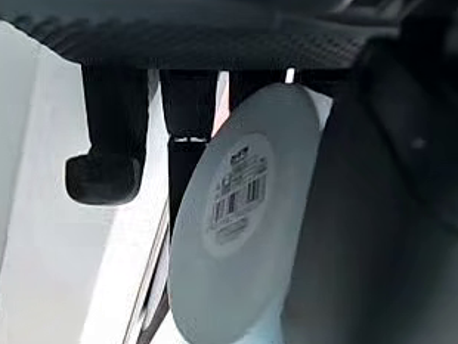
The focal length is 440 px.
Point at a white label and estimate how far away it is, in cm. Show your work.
Pixel: (244, 182)
Edge pixels: (219, 255), (259, 135)
Size in pixels = √((259 - 219)² + (255 - 135)²) = 126 px
Real size ≈ 2.9 cm
Distance from the camera = focal length × real size / size in pixels = 440 × 2.9 / 126 = 10.1 cm
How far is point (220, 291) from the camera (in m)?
0.094
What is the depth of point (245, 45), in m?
0.084
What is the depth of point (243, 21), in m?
0.062
